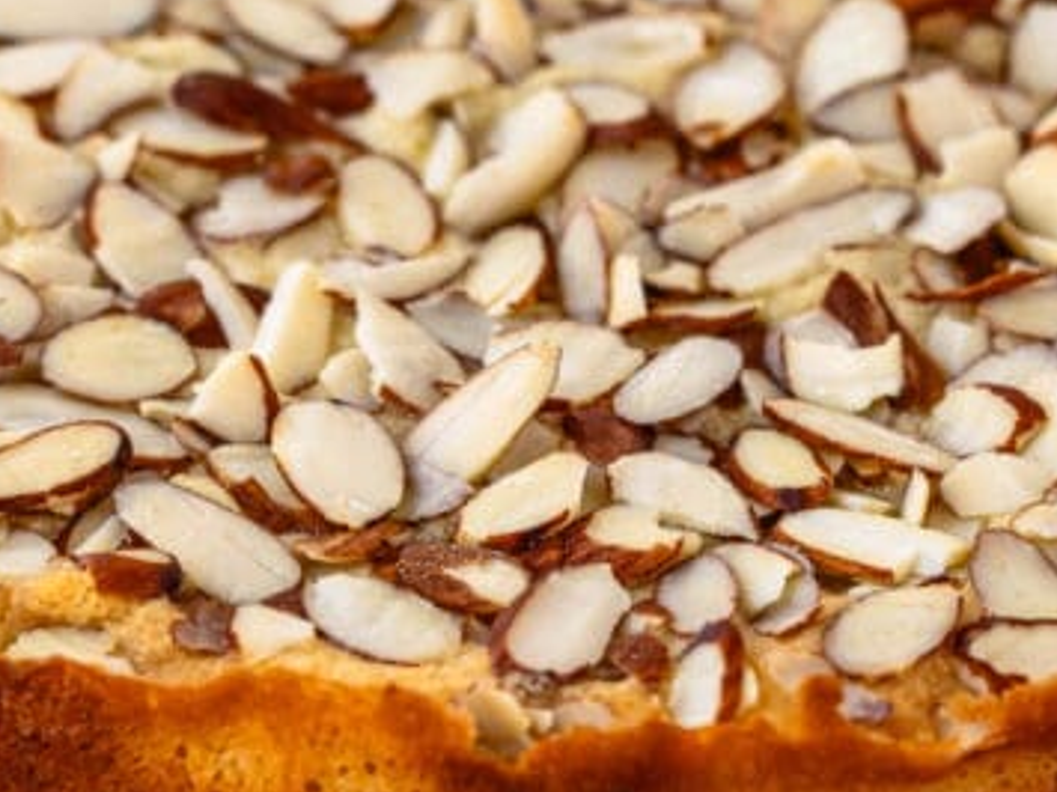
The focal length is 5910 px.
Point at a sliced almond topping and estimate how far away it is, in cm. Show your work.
Location: (206, 540)
Opposite edges: (120, 489), (293, 588)
Apparent span = sqrt((293 - 120)**2 + (588 - 489)**2) = 199 px
Real span ~ 1.8 cm
Distance = focal length * real span / apparent span = 5910 * 1.8 / 199 = 53.5 cm
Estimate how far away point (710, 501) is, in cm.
54.9
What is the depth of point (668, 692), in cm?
53.2
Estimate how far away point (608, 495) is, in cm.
55.2
